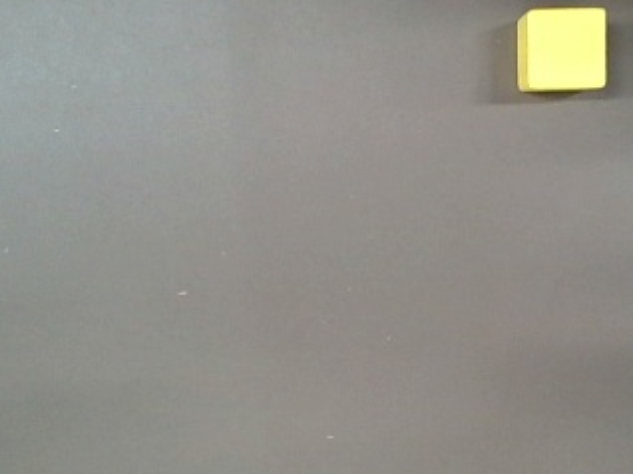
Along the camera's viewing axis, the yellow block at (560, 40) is 19.0 inches out.
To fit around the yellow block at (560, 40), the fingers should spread 2.2 inches.
